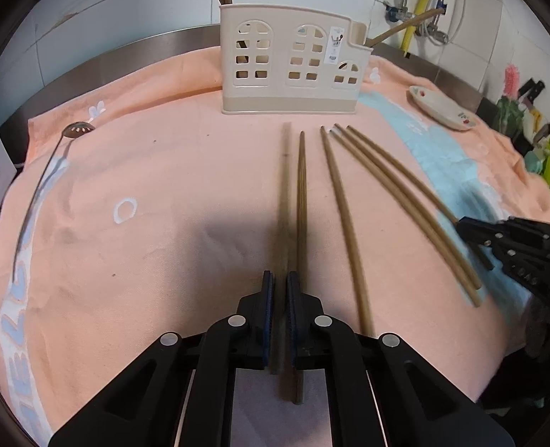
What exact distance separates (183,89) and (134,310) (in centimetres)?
30.9

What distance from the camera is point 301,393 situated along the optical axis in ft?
0.296

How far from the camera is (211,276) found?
0.128m

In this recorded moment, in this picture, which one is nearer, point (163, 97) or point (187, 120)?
point (187, 120)

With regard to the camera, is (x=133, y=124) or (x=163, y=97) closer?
(x=133, y=124)

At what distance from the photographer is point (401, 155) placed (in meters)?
0.227

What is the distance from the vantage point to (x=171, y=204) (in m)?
0.157

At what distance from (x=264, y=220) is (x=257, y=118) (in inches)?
6.05

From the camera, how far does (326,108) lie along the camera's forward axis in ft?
0.863

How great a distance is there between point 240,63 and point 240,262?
0.215 m

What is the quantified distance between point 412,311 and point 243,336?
11.6 centimetres

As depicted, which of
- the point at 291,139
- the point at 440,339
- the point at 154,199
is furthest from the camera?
the point at 291,139

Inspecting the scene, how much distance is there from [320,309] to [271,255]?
0.194ft

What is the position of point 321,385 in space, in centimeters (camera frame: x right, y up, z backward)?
(2.4, -8.8, -9.3)

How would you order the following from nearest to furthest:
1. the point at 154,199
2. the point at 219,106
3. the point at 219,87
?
the point at 154,199 < the point at 219,106 < the point at 219,87

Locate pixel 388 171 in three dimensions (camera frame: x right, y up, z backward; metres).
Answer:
(0.116, 0.053, -0.198)

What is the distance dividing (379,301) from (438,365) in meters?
0.071

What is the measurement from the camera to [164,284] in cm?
12.1

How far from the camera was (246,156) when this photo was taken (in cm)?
19.7

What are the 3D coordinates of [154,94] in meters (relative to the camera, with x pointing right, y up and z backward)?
(-0.184, 0.195, -0.253)

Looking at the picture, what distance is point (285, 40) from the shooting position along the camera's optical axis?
0.177 m

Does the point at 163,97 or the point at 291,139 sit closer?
the point at 291,139

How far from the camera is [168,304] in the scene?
0.114 m
